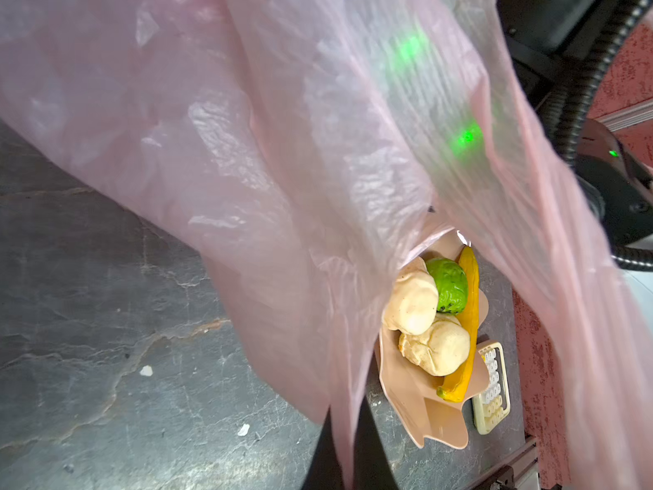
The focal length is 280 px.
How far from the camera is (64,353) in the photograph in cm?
16.0

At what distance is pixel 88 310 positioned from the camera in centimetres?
16.8

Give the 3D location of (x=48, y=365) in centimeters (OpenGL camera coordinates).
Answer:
(-14.2, -5.7, -15.6)

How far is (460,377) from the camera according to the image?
31.2cm

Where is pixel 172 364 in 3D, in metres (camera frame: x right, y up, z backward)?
(-0.099, -0.072, -0.190)

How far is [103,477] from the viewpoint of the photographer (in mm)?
162

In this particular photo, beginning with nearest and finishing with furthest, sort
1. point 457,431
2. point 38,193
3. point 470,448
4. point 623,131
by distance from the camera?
point 38,193 < point 457,431 < point 470,448 < point 623,131

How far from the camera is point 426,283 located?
0.284m

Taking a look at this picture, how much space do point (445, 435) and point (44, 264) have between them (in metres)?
0.351

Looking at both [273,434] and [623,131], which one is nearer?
[273,434]

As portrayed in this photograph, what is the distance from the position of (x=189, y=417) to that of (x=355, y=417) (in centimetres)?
16.4

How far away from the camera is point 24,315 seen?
15.3 cm

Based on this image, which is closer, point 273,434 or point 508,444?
point 273,434

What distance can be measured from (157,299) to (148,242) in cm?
3.5

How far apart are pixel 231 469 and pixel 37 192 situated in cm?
20.0

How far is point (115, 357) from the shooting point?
173 mm

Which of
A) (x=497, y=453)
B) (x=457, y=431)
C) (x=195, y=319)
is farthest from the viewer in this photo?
(x=497, y=453)

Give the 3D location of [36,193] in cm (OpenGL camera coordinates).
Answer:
(-15.3, 2.5, -16.2)

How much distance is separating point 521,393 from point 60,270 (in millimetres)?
911

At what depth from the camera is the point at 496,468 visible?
48.5cm

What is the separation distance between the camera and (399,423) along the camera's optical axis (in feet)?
1.061

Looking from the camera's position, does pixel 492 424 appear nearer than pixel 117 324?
No

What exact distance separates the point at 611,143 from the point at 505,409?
20.89 inches
